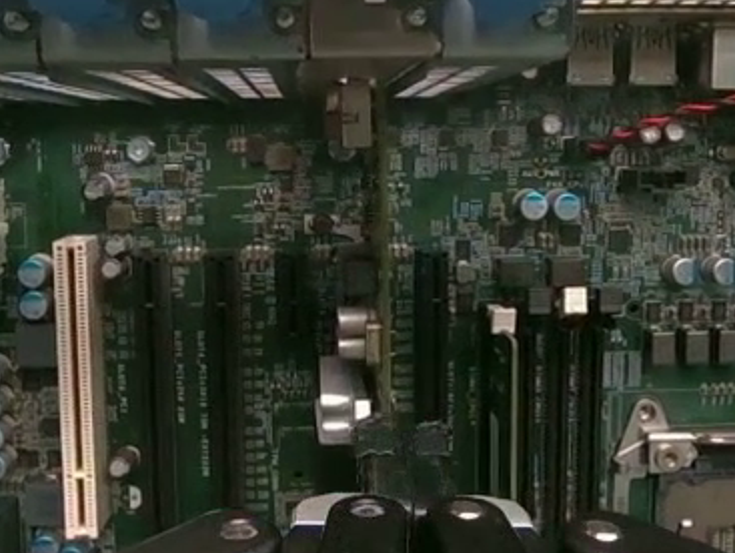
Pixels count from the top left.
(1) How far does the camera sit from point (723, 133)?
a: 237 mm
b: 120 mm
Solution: a
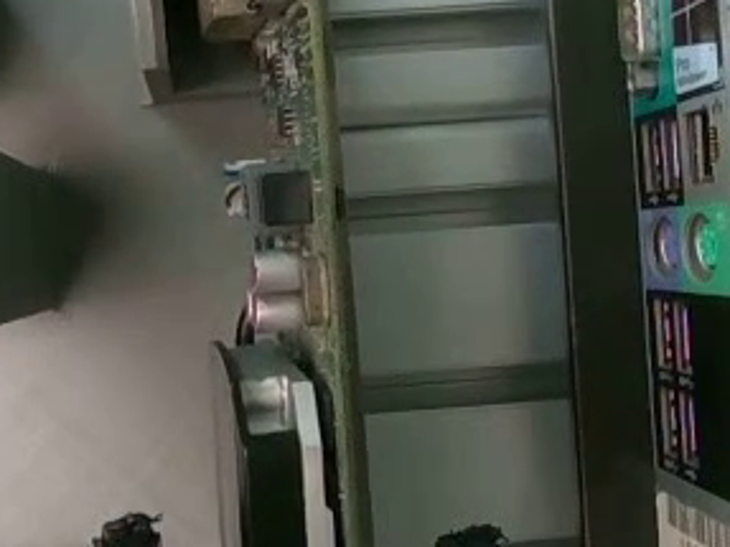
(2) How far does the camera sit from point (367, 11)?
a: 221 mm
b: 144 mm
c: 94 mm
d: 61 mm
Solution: a
